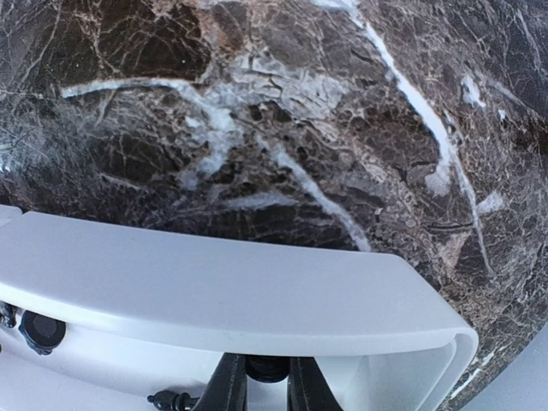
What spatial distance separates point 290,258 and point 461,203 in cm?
6.4

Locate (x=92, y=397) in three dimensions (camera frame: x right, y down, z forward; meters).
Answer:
(-0.079, 0.087, 0.098)

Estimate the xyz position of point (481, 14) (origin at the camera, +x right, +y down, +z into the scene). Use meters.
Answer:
(0.074, -0.066, 0.067)

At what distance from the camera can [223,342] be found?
47 millimetres

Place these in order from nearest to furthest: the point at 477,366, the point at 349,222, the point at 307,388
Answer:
the point at 307,388 → the point at 349,222 → the point at 477,366

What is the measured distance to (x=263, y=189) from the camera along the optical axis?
0.269ft

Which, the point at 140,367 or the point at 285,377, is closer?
the point at 285,377

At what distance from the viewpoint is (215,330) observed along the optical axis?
0.153ft

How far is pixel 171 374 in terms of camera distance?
0.317ft

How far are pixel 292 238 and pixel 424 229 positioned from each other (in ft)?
0.149

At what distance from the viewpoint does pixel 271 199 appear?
0.083 meters

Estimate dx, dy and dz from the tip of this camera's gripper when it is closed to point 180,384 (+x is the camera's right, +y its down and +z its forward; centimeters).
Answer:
(-3.4, 1.9, 0.5)

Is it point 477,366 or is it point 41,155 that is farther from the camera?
point 477,366

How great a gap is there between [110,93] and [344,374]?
0.421 ft

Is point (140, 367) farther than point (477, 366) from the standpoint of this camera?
No

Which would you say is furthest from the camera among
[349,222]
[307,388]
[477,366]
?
[477,366]

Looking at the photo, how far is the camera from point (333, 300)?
6.0 cm

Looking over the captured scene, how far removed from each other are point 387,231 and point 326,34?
0.203ft

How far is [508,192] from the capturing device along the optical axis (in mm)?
87

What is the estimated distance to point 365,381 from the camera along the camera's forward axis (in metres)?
0.092

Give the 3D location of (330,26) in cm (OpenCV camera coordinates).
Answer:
(1.8, -4.9, 6.9)

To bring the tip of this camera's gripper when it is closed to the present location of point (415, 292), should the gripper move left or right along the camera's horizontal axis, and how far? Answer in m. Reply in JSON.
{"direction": "right", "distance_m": 0.038}

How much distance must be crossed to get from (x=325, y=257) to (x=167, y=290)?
4.5cm

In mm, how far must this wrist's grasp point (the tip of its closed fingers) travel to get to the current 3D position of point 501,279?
107

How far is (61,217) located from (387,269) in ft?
0.332

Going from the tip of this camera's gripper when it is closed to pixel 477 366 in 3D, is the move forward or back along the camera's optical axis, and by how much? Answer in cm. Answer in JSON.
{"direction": "forward", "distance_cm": 2.4}

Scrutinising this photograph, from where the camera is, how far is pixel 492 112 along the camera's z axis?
0.078 meters
